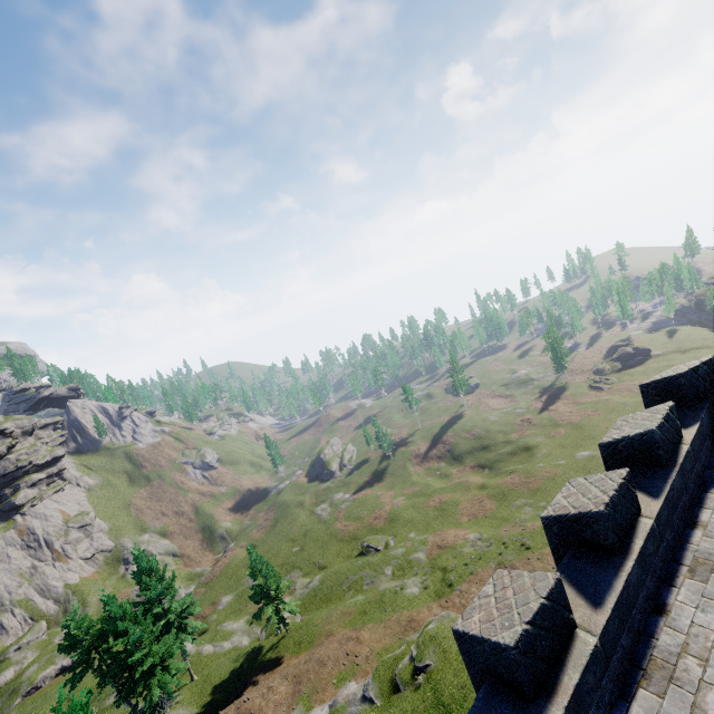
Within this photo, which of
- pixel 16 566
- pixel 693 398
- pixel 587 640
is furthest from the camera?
pixel 16 566

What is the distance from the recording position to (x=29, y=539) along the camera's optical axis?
6062 cm

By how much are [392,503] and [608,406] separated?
4408cm

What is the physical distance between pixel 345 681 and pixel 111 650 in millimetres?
19486

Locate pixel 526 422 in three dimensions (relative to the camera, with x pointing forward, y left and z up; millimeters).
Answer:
(72812, -34472, -13311)

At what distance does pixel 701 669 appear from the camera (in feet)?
16.9

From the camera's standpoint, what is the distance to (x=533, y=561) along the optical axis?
3503 centimetres

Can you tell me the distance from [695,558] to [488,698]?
497cm

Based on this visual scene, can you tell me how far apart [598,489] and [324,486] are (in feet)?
252

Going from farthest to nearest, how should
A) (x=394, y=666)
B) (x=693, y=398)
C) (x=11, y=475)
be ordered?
(x=11, y=475)
(x=394, y=666)
(x=693, y=398)

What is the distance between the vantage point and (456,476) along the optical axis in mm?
67812

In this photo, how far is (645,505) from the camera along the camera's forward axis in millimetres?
6871

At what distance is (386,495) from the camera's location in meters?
66.9

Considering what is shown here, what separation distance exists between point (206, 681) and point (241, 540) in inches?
1392

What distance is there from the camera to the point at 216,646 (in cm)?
4128

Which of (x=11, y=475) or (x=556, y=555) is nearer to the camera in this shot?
(x=556, y=555)

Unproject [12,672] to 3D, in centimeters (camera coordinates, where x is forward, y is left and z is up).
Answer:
(4653, 4486, -4108)

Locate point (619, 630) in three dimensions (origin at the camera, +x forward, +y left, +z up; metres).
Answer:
(5.39, -3.97, -4.14)

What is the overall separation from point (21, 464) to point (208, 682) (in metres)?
57.2

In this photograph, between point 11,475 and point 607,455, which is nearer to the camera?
point 607,455

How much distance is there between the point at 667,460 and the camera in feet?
25.2

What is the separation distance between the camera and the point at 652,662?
5.44 meters
